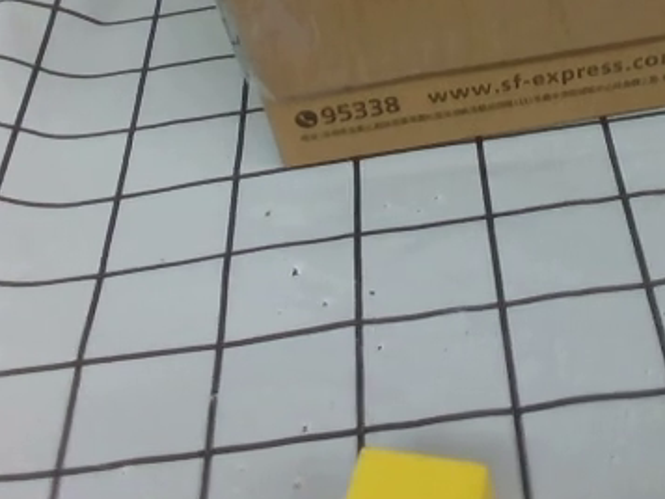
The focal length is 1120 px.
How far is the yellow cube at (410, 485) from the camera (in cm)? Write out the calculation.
True size ≈ 3.7 cm
Endpoints: (351, 485), (490, 485)
Apparent size = 490 - 351 = 139 px
Depth = focal length * true size / apparent size = 1120 * 3.7 / 139 = 29.8 cm
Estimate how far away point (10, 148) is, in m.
0.480
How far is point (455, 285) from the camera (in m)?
0.388
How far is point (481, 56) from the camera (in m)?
0.408
